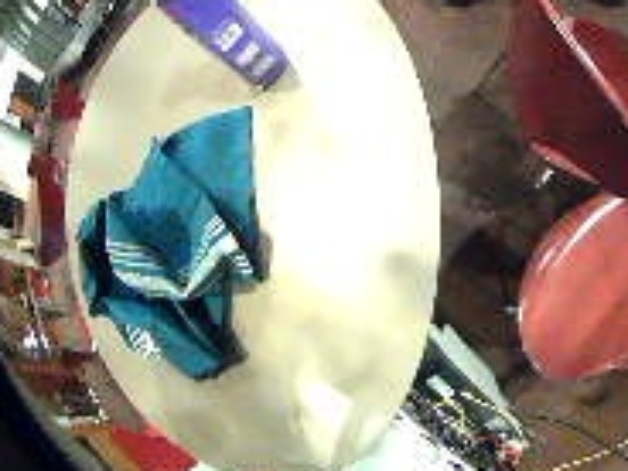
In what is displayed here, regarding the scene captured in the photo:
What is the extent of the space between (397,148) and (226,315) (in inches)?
9.68

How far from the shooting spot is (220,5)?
0.519 feet

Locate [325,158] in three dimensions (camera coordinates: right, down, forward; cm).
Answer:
(0.9, -6.9, 23.3)

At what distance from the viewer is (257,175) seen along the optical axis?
27.0 cm

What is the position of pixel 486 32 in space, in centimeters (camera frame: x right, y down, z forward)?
(71.5, -88.7, 70.9)

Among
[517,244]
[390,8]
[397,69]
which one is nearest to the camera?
[397,69]

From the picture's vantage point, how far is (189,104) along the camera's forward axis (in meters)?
0.333

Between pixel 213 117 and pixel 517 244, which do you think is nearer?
pixel 213 117

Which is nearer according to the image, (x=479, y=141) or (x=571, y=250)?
(x=571, y=250)

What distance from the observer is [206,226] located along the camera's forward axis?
0.832ft

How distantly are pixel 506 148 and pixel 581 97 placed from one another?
2.564ft

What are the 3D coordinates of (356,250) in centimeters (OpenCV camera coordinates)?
(3.5, 1.3, 22.3)

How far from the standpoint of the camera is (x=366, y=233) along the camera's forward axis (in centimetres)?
21.8

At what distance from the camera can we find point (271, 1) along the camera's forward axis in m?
0.274

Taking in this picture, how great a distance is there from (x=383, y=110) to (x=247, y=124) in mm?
150

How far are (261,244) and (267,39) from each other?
206mm

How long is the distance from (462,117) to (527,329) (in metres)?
0.793

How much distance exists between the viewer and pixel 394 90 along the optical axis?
0.199 m

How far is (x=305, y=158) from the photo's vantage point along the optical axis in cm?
24.3

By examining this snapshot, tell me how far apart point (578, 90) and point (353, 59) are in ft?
0.792

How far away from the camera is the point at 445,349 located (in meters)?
0.638

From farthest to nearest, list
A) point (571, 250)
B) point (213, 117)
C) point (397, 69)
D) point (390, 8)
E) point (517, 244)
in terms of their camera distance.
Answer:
1. point (390, 8)
2. point (517, 244)
3. point (571, 250)
4. point (213, 117)
5. point (397, 69)

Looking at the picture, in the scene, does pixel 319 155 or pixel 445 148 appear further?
pixel 445 148
